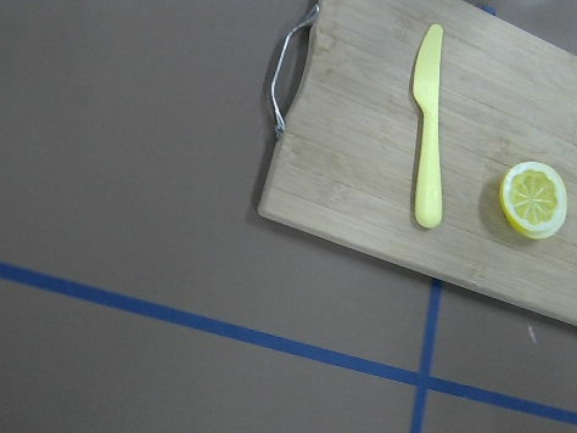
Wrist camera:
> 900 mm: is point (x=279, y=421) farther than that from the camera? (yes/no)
no
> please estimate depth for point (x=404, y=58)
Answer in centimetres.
Roughly 50 cm.
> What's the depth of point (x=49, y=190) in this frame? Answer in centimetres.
The depth is 40 cm.
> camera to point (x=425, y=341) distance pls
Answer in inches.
Around 18 in.
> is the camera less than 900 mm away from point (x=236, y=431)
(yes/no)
yes
